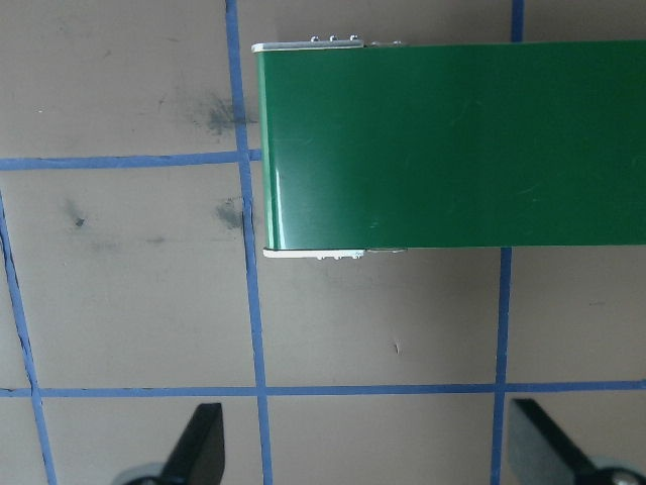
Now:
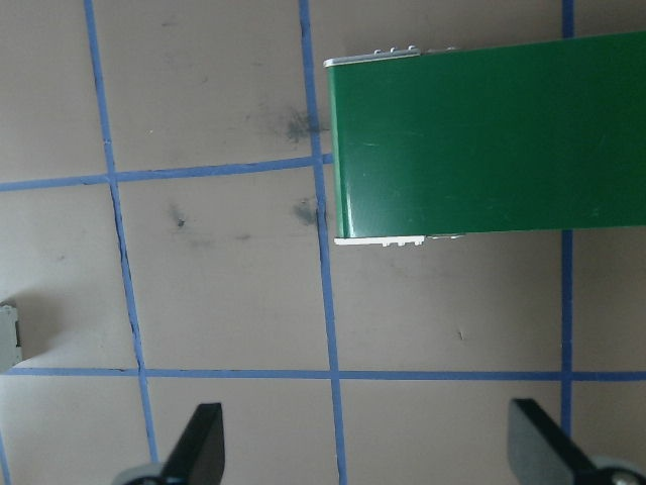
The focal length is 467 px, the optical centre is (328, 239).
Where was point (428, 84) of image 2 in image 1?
[372, 80]
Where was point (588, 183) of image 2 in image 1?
[536, 198]
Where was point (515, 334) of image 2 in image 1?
[451, 347]
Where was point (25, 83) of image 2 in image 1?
out of view
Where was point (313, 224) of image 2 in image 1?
[238, 228]
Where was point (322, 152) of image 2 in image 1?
[249, 147]
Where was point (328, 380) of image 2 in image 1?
[254, 397]
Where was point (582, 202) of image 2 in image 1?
[529, 218]
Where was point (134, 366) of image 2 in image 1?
[25, 385]
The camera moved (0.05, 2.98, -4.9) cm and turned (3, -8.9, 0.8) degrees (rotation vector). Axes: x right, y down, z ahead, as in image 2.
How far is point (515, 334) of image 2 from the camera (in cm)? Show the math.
Same point in image 1: (451, 347)
Lens distortion: small
Corrected for the turn = (451, 347) rotated by (-3, 8.9, -0.8) degrees = (537, 378)
Shift in y = 378 - 334 = 44 px
Pixels from centre = 378 - 239 = 139 px
Depth = (focal length * move down - pixels from centre * move ahead) / shift = (467 * 2.98 - 139 * (-4.9)) / 44 = (1391.66 - (-681.1)) / 44 = 2072.76 / 44 = 47.1 cm
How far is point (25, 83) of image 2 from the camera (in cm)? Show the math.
Same point in image 1: out of view, so can't triangulate
Depth ≈ 54.0 cm
